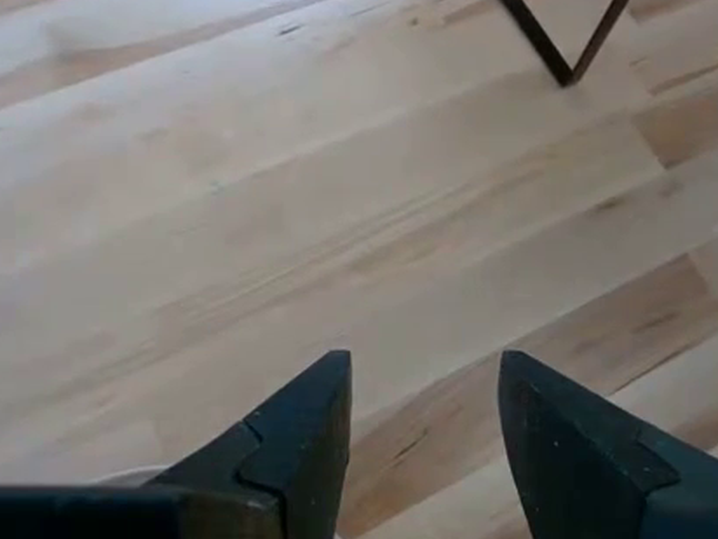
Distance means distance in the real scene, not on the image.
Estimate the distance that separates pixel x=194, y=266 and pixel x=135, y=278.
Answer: 2.8 cm
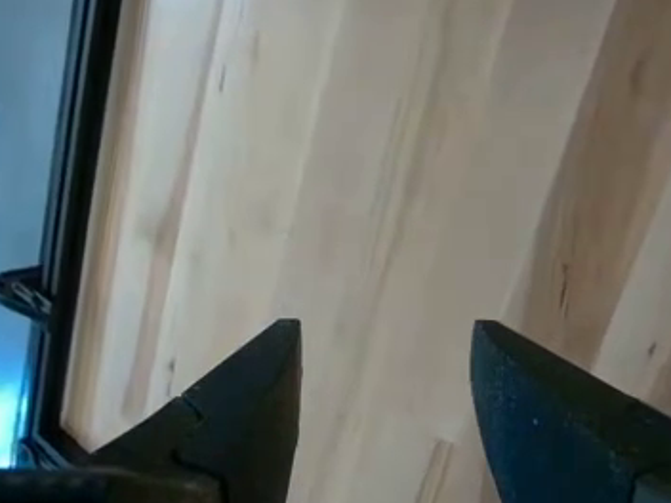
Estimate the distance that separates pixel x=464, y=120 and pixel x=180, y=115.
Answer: 19.8 cm
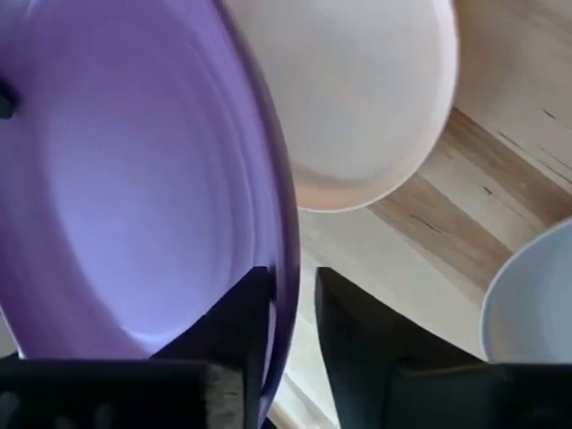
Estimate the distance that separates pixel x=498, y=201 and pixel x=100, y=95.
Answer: 21.7 cm
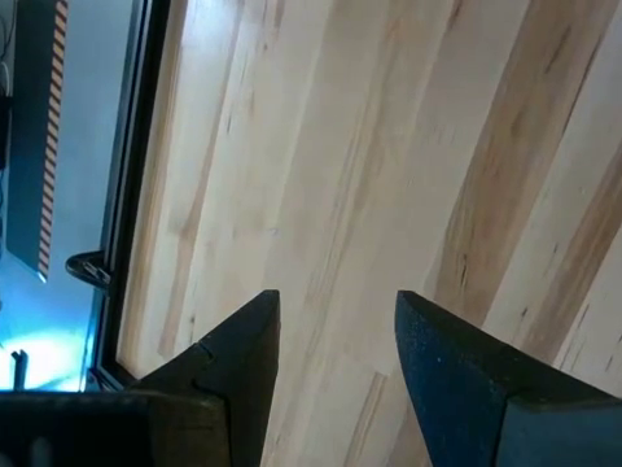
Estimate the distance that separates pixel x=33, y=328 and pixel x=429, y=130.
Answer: 284.3 cm
